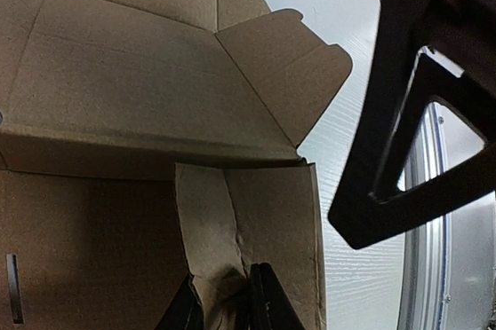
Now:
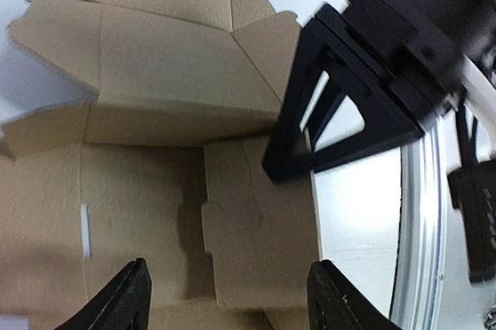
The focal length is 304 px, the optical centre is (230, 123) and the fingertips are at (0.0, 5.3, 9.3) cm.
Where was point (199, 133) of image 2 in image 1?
[166, 167]
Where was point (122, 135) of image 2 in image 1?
[57, 165]
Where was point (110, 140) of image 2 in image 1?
[43, 170]
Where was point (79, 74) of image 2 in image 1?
out of view
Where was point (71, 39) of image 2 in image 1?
out of view
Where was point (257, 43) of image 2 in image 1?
[249, 48]
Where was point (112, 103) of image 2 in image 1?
[23, 131]
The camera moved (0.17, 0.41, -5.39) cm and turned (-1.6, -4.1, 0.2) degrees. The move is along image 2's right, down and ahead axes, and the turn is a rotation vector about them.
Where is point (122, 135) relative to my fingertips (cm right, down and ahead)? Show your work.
Match in image 1: (57, 165)
Lens distortion: too large to triangulate
Depth ≈ 15.6 cm
Right of the camera ≈ -5.8 cm
Down from the camera ≈ 0.6 cm
From the fingertips = (right, down, depth) − fingertips = (-5.8, 0.6, 15.6) − (0.0, 5.3, 9.3) = (-5.8, -4.7, 6.3) cm
Between the fingers? no
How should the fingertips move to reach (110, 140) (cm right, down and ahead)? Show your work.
Match in image 1: (43, 170)
Lens distortion: too large to triangulate
Depth ≈ 16.2 cm
Right of the camera ≈ -6.8 cm
Down from the camera ≈ 1.0 cm
From the fingertips = (right, down, depth) − fingertips = (-6.8, 1.0, 16.2) − (0.0, 5.3, 9.3) = (-6.8, -4.3, 6.9) cm
Between the fingers? no
